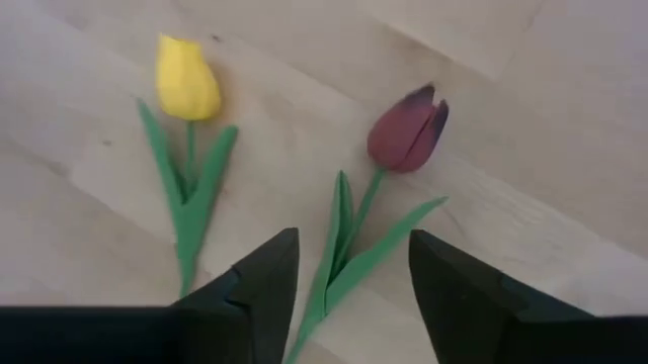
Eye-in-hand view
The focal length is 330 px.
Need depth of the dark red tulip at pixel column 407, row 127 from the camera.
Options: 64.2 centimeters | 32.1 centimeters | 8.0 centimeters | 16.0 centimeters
16.0 centimeters
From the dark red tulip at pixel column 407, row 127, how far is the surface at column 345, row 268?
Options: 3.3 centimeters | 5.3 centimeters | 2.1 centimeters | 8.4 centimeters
8.4 centimeters
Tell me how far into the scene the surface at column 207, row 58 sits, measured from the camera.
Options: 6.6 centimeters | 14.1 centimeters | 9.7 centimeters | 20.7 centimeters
20.7 centimeters
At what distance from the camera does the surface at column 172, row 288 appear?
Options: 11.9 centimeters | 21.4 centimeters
21.4 centimeters
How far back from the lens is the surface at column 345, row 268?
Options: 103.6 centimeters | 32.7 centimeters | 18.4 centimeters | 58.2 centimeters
18.4 centimeters
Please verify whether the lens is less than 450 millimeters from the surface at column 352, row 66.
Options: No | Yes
Yes
